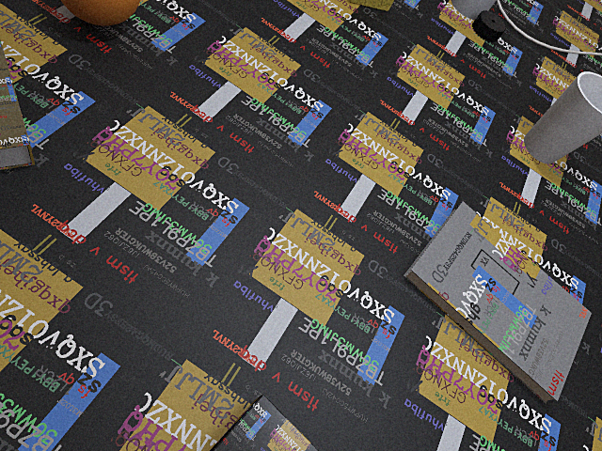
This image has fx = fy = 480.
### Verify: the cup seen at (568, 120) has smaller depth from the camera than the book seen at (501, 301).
Nope.

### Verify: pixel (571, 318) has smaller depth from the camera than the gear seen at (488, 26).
Yep.

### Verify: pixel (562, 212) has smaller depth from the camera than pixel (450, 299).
Nope.

